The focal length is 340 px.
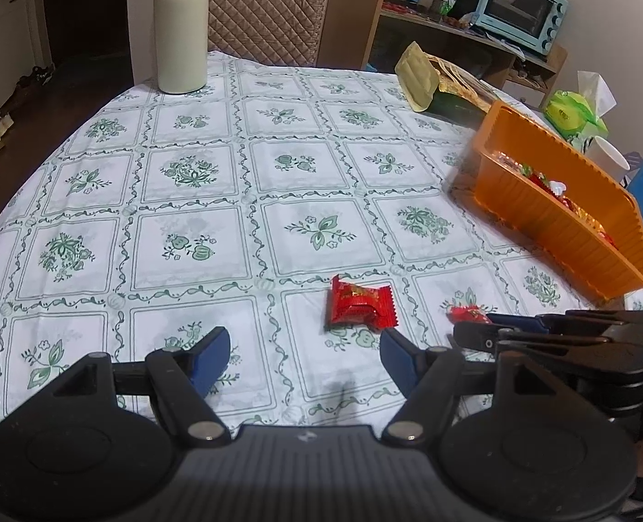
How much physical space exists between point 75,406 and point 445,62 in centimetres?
63.5

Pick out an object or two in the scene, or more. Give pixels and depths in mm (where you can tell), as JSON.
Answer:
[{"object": "flat red snack packet", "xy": [358, 303], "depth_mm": 212}, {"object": "white cup", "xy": [608, 158]}, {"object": "green tissue pack", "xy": [574, 112], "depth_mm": 528}, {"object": "orange tray", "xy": [558, 231], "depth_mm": 284}, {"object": "white bottle", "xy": [180, 30], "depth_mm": 304}]

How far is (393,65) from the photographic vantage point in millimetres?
1205

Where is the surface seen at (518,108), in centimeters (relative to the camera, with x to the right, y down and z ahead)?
(41.4, -31.0, 57.1)

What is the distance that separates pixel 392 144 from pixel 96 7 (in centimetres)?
277.4

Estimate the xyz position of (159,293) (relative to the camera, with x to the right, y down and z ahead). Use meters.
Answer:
(-0.108, 0.022, 0.209)

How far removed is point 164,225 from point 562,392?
26.2cm

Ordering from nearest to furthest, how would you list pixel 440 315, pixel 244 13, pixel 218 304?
pixel 218 304 → pixel 440 315 → pixel 244 13

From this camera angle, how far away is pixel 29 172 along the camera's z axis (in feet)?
3.841

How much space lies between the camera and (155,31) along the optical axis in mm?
303

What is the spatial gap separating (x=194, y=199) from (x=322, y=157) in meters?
0.133

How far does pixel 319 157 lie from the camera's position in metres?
0.326

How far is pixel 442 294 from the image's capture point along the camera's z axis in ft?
0.827

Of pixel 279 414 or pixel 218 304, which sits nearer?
pixel 279 414

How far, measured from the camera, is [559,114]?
0.568 meters

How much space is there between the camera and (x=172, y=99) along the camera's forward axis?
0.358 m

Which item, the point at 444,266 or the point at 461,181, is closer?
the point at 444,266

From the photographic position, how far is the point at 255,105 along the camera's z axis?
36.6 centimetres
